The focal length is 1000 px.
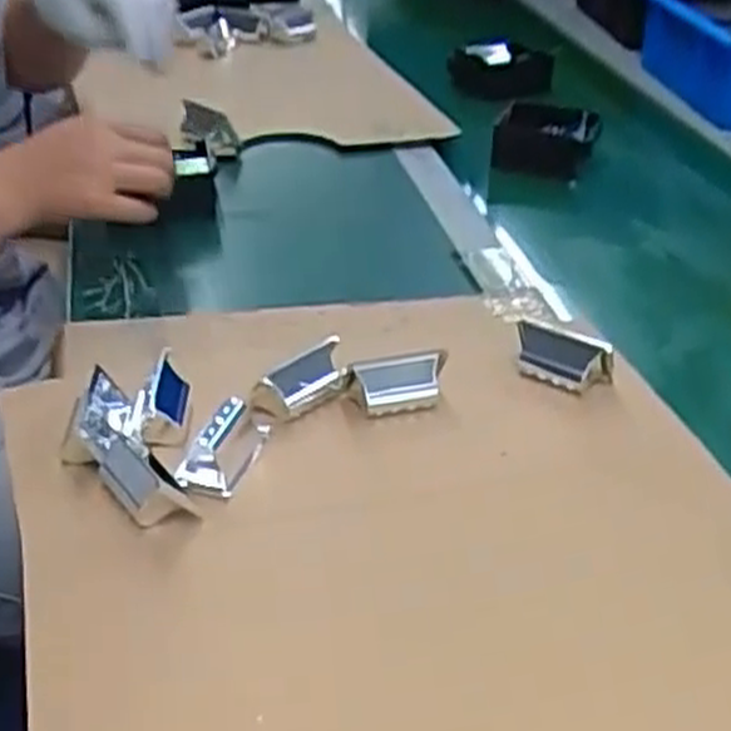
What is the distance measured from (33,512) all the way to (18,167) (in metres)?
0.275

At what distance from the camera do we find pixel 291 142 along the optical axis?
1023 mm

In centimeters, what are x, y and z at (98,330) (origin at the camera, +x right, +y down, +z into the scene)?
(-18.4, -2.1, 70.9)

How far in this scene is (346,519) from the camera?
1.746ft

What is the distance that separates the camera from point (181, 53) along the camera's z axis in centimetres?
135.9

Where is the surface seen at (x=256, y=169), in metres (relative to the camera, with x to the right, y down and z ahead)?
(-0.101, -0.178, 0.982)

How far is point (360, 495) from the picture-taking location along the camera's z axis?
0.549 m

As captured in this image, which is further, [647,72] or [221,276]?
[647,72]

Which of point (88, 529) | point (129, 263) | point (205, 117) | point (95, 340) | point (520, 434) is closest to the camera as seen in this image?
point (88, 529)

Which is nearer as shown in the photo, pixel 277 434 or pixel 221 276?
pixel 277 434

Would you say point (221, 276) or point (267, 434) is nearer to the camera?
point (267, 434)

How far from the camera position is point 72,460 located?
0.564 metres

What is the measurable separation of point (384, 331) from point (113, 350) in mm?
189

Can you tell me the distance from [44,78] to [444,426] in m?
0.810

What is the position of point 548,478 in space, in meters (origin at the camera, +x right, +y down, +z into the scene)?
(0.103, 0.064, 0.559)

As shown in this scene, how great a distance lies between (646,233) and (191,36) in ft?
2.376

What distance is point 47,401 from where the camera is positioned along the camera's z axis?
0.634m

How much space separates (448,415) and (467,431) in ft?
0.064

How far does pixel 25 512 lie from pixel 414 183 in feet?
1.860

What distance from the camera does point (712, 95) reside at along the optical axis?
113.5cm

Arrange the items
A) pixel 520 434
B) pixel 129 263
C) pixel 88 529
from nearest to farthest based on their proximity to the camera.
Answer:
pixel 88 529 < pixel 520 434 < pixel 129 263

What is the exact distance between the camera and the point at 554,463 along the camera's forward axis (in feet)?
1.861

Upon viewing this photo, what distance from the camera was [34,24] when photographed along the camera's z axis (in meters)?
1.177
